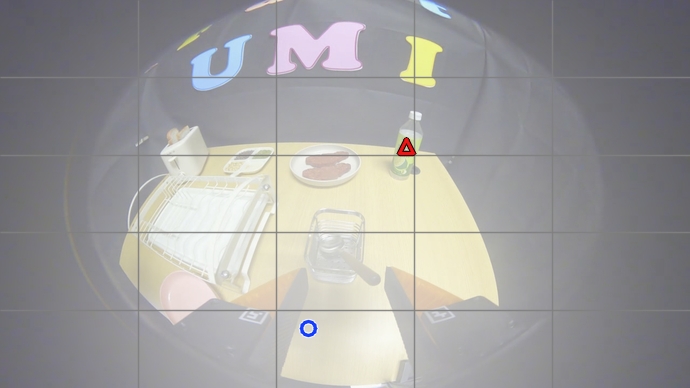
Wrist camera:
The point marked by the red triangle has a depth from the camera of 15.4 inches.
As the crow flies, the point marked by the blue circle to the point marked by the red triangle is 18.3 inches.
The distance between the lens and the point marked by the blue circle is 7.7 inches.
